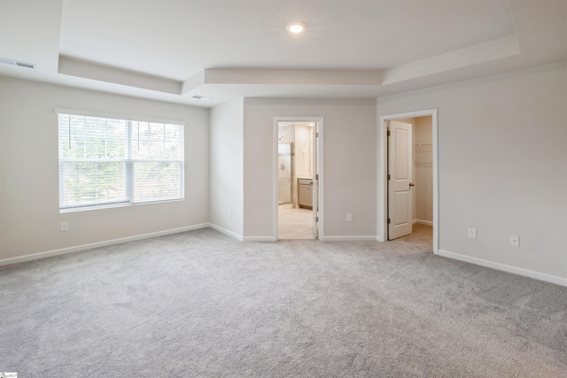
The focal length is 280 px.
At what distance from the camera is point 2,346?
6.70 ft

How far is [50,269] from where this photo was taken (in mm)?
3582

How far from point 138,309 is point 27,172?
2866 mm

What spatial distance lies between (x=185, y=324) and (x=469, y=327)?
7.59ft

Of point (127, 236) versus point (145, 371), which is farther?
point (127, 236)

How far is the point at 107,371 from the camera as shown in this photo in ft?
5.95

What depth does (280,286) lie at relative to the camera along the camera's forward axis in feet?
10.1

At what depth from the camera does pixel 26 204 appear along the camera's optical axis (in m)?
3.89

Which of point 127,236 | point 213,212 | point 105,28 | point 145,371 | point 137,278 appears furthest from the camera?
point 213,212

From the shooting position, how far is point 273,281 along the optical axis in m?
3.20

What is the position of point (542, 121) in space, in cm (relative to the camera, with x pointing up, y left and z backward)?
(76, -291, -317)

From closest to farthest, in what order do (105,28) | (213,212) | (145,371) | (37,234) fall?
(145,371)
(105,28)
(37,234)
(213,212)

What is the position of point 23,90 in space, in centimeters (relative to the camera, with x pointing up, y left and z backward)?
(133, 351, -381)

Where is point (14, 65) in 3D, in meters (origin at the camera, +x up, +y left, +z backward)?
(1.43, 3.10, -3.26)

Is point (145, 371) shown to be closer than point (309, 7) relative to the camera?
Yes

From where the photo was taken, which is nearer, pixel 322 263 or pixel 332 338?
pixel 332 338

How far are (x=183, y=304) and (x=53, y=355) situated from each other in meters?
0.97

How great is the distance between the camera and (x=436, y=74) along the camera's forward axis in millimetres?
3500

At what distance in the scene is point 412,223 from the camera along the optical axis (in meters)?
5.91

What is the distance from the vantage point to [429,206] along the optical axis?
606 cm

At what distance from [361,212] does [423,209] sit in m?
2.15

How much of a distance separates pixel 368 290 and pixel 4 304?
3.55m

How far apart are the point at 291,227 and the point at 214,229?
1.60 meters
